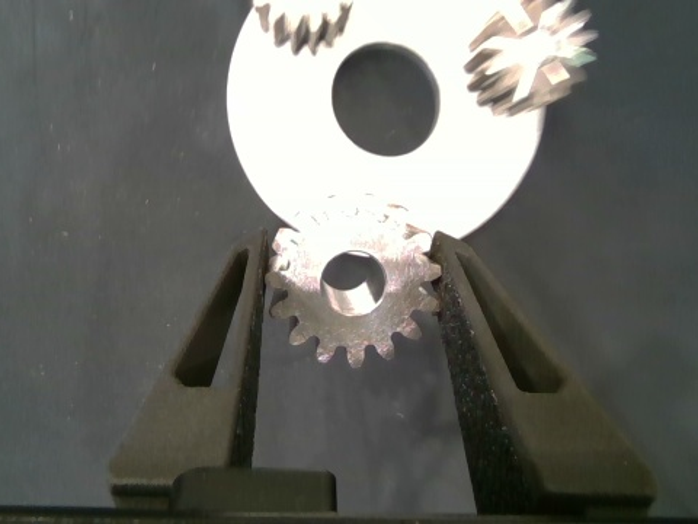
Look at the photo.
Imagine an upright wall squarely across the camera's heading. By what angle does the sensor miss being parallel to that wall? ~81°
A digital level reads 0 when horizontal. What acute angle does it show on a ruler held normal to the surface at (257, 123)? ~87°
